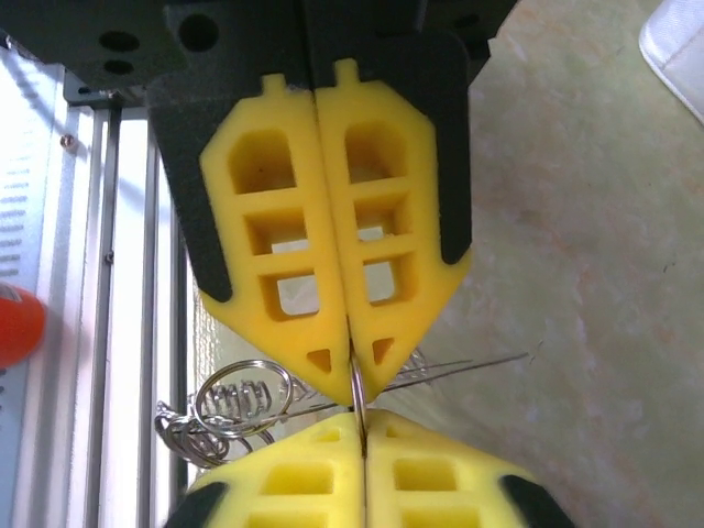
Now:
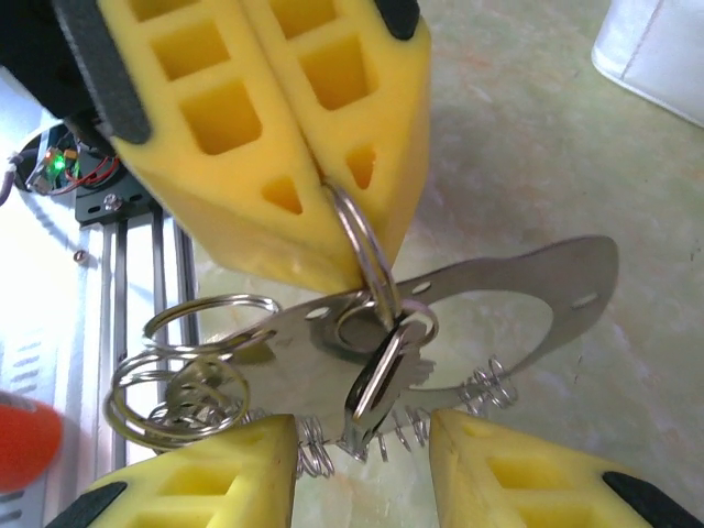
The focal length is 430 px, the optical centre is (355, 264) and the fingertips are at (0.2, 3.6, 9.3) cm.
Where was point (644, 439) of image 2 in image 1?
[573, 420]
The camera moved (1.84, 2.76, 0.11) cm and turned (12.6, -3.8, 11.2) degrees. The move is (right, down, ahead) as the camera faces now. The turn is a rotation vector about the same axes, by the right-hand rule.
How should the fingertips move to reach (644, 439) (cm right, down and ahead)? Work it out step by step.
In image 1: (573, 420)
Lens distortion: small
Corrected for the turn = (573, 420) rotated by (-12.6, 3.8, -11.2) degrees = (676, 489)
Parallax in y = 489 - 439 = 50 px
Pixels from centre = 489 - 264 = 225 px
Depth = (focal length · move down - pixels from centre · move ahead) / parallax = (430 · 2.76 - 225 · 0.11) / 50 = (1186.8 - 24.75) / 50 = 1162.05 / 50 = 23.2 cm
Right of the camera ≈ 15.9 cm
Down from the camera ≈ 9.5 cm
From the fingertips = (right, down, depth) - fingertips = (15.9, 9.5, 23.2) - (0.2, 3.6, 9.3) = (15.7, 5.9, 13.9) cm
Would closing now pinch that exact spot? no
